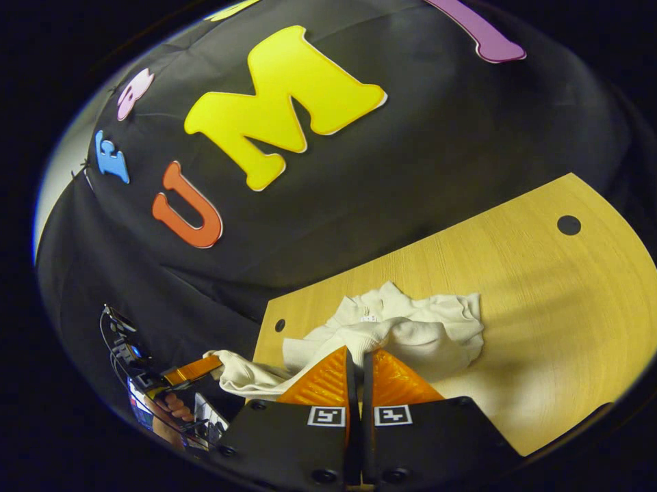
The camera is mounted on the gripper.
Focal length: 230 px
Operator: How far away from the viewer does the table at <536, 273> sit, in m?
Robot: 0.257
Operator: Could you estimate how far the spot at pixel <373, 305> is from the camera, in m?
Robot: 0.495
Operator: Which one's further back, the spot at pixel <502, 347> or the spot at pixel <431, 237>?
Robot: spot at pixel <431, 237>
Operator: Is it the spot at pixel <524, 339> or the spot at pixel <454, 225> that's closer to the camera?
Robot: spot at pixel <524, 339>
Operator: The spot at pixel <440, 142> is how far from the camera, in m?
Robot: 0.337
Operator: Kindly provide the distance between the spot at pixel <502, 347> and the table at <536, 273>. (in m)
Robot: 0.166
Operator: the spot at pixel <241, 153> further than 0.2 m from cam
Robot: yes
